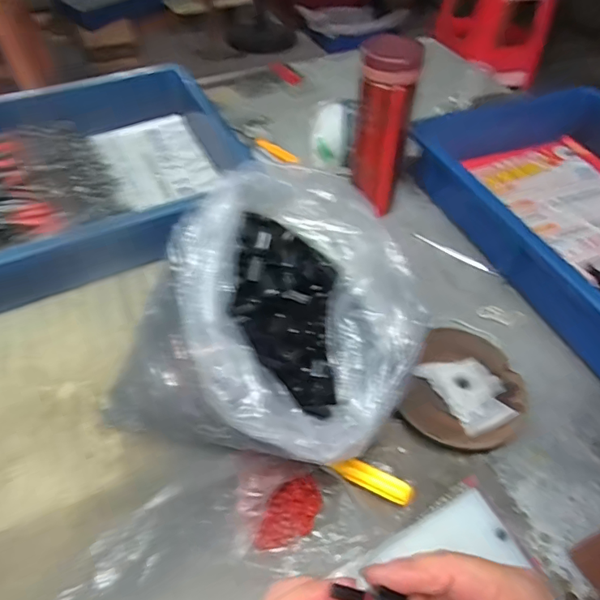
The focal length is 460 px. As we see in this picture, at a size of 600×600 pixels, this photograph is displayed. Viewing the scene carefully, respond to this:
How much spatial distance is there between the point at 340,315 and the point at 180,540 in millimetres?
187

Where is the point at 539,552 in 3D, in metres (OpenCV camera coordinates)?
(0.171, 0.180, 0.331)

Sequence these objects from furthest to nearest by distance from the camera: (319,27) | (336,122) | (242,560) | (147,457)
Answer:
(319,27) > (336,122) > (147,457) > (242,560)

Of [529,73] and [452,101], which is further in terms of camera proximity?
[529,73]

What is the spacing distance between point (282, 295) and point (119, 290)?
8.06 inches

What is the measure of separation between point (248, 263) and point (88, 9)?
238.1 centimetres

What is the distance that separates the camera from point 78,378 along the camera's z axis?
414 mm

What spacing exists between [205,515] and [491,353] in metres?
0.280

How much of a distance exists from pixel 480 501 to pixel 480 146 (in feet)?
2.222

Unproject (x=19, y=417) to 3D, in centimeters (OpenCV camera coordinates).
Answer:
(-23.4, 9.8, 38.6)

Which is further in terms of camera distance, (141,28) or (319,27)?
(319,27)

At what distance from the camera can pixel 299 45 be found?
256.4cm

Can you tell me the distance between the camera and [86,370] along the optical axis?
1.373 feet

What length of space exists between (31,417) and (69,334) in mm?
86

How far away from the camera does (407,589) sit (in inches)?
8.47

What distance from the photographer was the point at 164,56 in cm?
231.6

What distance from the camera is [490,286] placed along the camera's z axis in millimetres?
498

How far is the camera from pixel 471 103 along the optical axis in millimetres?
694

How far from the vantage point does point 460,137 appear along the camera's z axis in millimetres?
865

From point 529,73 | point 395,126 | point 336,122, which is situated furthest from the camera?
point 529,73

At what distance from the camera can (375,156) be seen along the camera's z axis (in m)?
0.508

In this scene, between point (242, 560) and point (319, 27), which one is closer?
point (242, 560)

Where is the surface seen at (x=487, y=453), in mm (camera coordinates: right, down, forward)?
(150, 123, 371)
